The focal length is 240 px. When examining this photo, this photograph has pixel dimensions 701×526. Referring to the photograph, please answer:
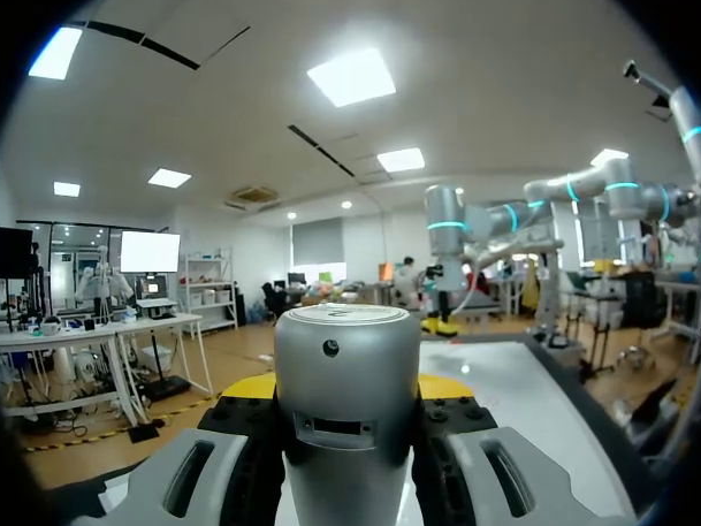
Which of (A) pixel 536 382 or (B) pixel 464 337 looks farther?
(B) pixel 464 337

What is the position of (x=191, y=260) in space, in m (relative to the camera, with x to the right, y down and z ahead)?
(-3.040, -0.067, 3.967)

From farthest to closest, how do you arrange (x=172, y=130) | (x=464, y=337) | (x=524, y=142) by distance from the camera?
(x=524, y=142), (x=172, y=130), (x=464, y=337)

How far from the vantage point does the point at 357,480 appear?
61mm

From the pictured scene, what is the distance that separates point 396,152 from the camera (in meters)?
3.055

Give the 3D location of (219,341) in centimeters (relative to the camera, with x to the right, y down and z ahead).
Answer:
(-220.7, 129.8, 352.3)

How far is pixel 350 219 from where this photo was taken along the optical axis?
573.2 centimetres

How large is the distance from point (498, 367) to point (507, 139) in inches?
125.92

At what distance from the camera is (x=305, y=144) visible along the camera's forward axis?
2.745m

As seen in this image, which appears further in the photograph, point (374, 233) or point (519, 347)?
point (374, 233)

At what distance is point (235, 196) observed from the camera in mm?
4166

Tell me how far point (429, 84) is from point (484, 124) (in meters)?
0.999

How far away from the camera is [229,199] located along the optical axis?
4.288 metres

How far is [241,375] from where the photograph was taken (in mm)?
2229

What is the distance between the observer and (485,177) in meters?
3.617

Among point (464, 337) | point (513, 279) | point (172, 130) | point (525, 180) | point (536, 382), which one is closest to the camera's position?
point (536, 382)

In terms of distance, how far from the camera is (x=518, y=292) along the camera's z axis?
404.4 centimetres

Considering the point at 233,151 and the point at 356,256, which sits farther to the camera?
the point at 356,256

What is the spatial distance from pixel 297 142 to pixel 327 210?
8.762ft

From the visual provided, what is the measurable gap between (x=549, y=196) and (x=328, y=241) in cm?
538.6

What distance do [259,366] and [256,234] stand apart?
3.965m

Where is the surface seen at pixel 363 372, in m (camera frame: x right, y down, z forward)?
(0.004, 0.033, 0.068)

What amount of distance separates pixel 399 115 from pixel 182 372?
367.6cm
